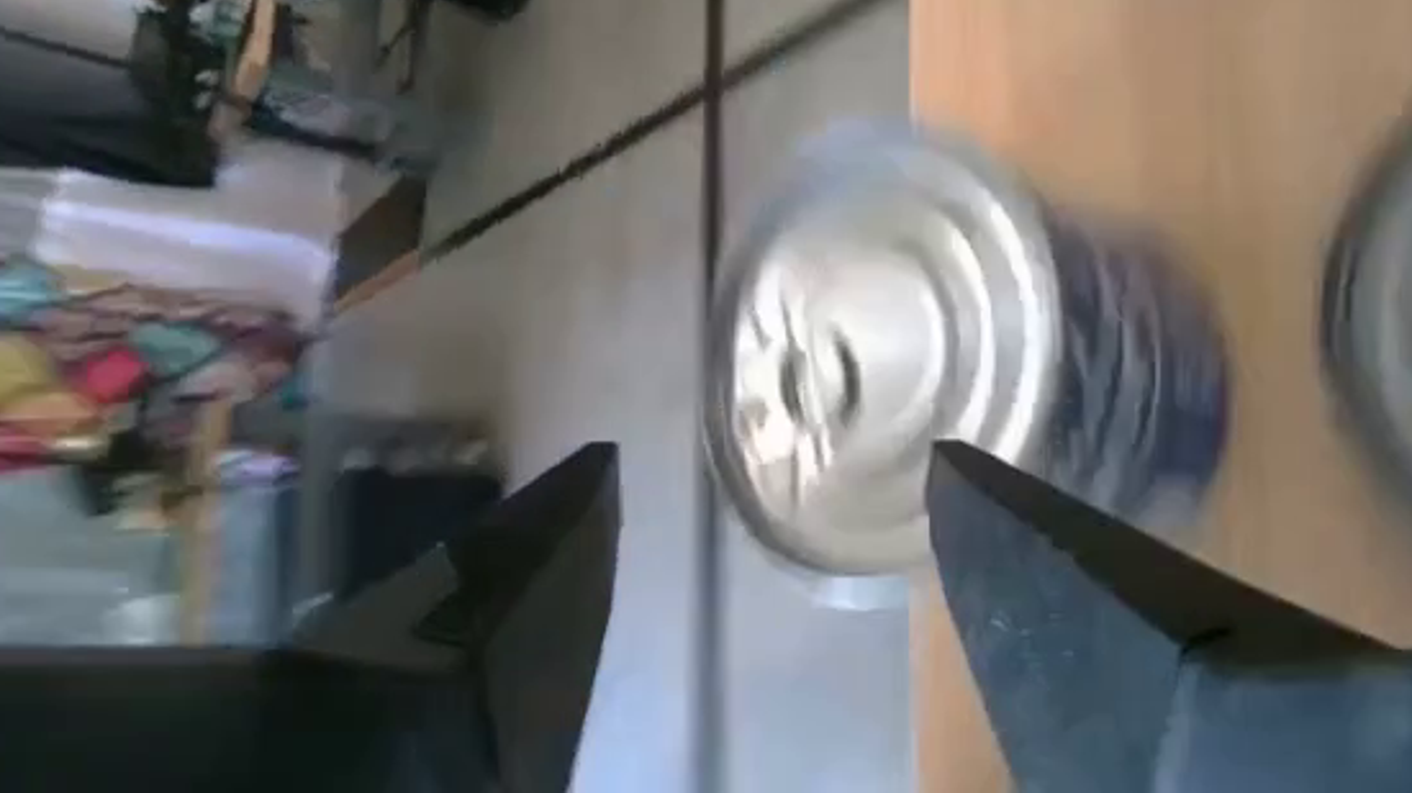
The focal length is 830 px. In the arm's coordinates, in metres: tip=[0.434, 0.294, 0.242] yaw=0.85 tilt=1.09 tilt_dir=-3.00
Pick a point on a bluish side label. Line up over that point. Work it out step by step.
Bluish side label: at (1148, 375)
Going straight down, the gripper lands at: (1174, 505)
Gap right in the image ≈ 0.011 m (measured in the arm's xy plane; from this camera angle, the point appears left of the landing spot)
Gap up in the image ≈ 0.021 m
Image right, in the arm's axes = (cos(yaw), sin(yaw)) = (cos(0.85), sin(0.85)) = (0.660, 0.751)
Image up, in the arm's axes = (-sin(yaw), cos(yaw)) = (-0.751, 0.660)
Move = gap right * image right + gap up * image up = 0.011 * (0.660, 0.751) + 0.021 * (-0.751, 0.660) = (-0.009, 0.022) m
Goal = tip + move = (0.434, 0.294) + (-0.009, 0.022) = (0.425, 0.316) m
Length of the move = sqrt((-0.009)^2 + 0.022^2) = 0.024 m
Lined up already (within 0.02 m)? 0.024 >= 0.02, so no
